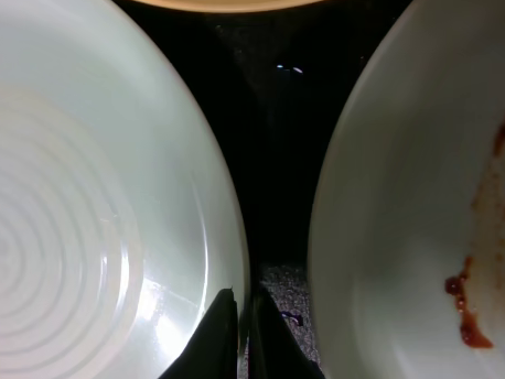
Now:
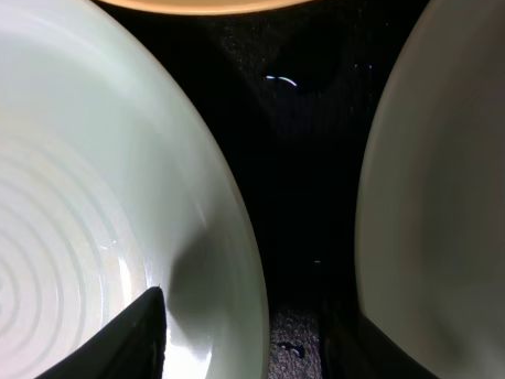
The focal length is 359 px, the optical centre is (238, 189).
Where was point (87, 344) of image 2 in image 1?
on the gripper
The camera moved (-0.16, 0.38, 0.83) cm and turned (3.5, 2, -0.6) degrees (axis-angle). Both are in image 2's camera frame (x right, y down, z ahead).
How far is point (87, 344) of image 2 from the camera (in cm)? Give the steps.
Match in image 1: it moves with the camera, so can't triangulate
Estimated depth ≈ 6.4 cm
